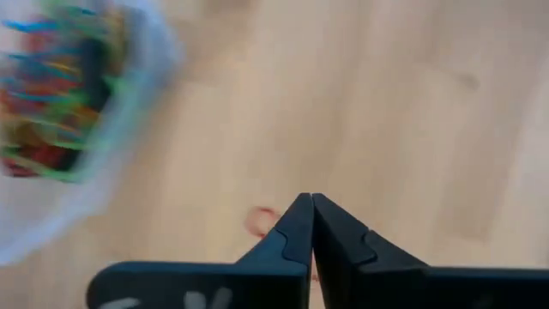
What's the depth to the spot at pixel x=24, y=40? Reply in plain English.
0.233 m or so.
What's the depth to the spot at pixel x=129, y=156? Reply in plain English.
0.237 m or so.
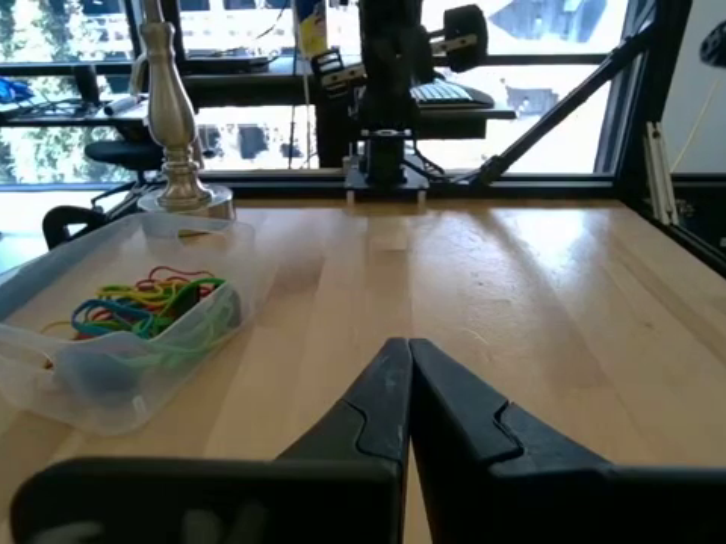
What's the depth to the spot at pixel x=377, y=319? Reply in plain English.
0.442 m or so.
What's the depth to the spot at pixel x=518, y=302? Reply in plain English.
0.466 m or so.
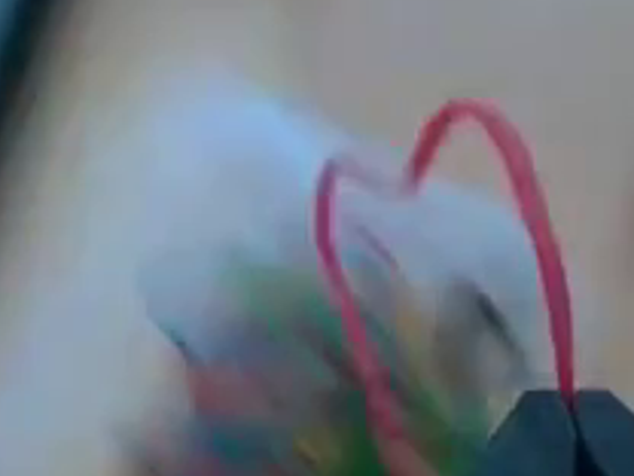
What's the depth to the spot at pixel x=193, y=285? Reply in plain English.
0.349 m or so.
What's the depth to the spot at pixel x=513, y=99? Reply in plain English.
0.331 m or so.
